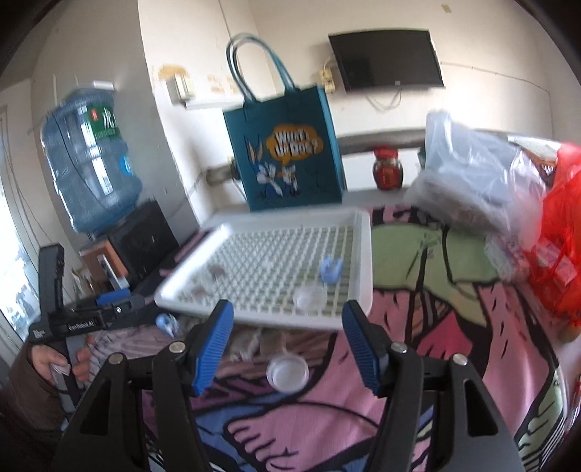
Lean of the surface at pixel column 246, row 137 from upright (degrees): 0
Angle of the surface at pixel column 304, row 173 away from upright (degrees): 8
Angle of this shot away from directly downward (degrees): 62
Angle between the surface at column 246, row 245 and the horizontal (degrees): 2
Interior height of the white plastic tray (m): 0.027
